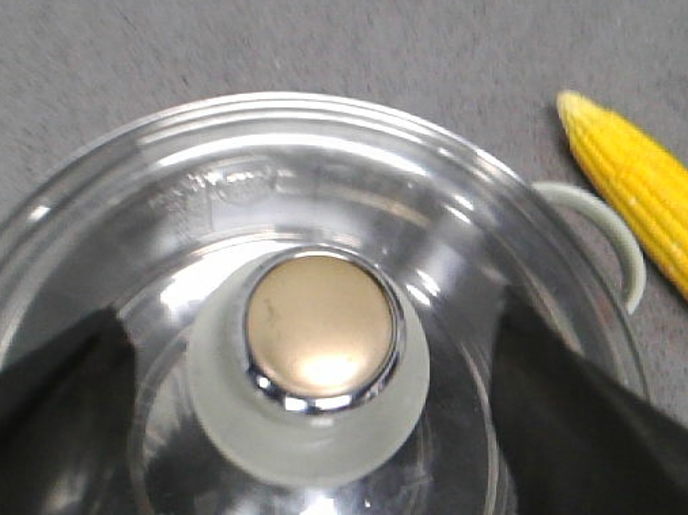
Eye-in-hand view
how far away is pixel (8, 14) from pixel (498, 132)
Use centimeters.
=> roughly 35.3 cm
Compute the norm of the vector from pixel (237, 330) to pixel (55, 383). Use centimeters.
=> They're about 8.4 cm apart.
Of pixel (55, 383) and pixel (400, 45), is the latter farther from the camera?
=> Yes.
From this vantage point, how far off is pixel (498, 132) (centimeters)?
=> Looks like 45.8 cm.
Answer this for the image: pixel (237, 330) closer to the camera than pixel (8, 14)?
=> Yes.
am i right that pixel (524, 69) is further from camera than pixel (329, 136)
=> Yes.
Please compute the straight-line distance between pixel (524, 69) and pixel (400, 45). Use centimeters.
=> It comes to 9.3 cm.
